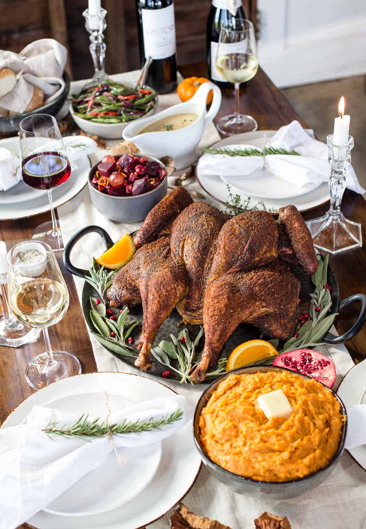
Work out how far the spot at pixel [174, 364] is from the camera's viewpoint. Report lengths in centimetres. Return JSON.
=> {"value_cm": 127.3}
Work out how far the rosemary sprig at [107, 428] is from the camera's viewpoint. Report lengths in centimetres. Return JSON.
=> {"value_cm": 109.2}
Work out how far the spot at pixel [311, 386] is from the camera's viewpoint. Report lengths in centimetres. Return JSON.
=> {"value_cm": 109.1}
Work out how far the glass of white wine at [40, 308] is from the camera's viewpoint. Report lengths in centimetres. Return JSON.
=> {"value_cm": 120.4}
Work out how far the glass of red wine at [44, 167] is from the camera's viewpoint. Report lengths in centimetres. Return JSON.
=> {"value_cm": 146.7}
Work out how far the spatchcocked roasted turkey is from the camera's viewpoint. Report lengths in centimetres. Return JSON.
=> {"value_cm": 132.9}
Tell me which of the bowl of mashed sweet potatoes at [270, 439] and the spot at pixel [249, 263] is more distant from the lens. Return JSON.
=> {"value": "spot at pixel [249, 263]"}
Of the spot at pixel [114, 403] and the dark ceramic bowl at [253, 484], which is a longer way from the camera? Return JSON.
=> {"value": "spot at pixel [114, 403]"}
